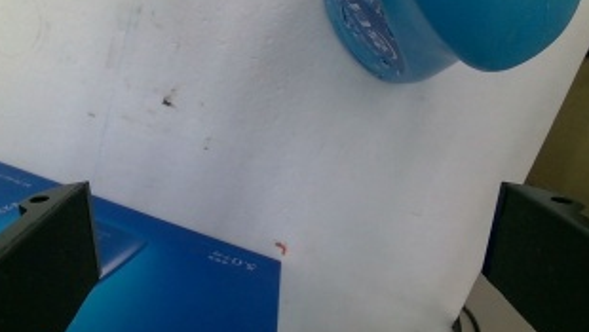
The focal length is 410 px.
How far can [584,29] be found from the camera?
0.291 m

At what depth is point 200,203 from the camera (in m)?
0.304

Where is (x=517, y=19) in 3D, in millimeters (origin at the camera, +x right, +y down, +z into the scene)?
(66, -43, 132)

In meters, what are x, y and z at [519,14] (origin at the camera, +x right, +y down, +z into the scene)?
(0.066, -0.045, 0.130)

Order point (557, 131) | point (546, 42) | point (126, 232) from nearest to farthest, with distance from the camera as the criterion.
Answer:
point (546, 42) < point (126, 232) < point (557, 131)

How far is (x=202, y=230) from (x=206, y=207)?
0.018 meters

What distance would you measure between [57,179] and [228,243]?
0.458 ft

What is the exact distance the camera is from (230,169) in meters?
0.300

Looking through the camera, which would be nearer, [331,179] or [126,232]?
[126,232]

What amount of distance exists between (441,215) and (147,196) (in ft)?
0.716

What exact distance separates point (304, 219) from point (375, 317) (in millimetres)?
98

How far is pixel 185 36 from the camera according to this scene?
0.929 feet

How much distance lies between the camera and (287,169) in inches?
11.85

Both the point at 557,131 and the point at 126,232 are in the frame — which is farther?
the point at 557,131

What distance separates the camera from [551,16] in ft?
0.439

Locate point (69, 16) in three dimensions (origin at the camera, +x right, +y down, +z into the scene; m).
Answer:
(-0.158, -0.105, 0.279)

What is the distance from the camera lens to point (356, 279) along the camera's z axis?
1.039 ft

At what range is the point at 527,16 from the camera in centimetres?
13.1

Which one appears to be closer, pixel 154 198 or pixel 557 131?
pixel 154 198

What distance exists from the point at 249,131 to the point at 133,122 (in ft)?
0.278

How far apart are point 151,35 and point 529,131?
26.9 cm

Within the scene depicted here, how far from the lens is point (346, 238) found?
31.1cm

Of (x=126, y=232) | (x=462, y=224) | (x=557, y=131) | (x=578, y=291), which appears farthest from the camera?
(x=557, y=131)
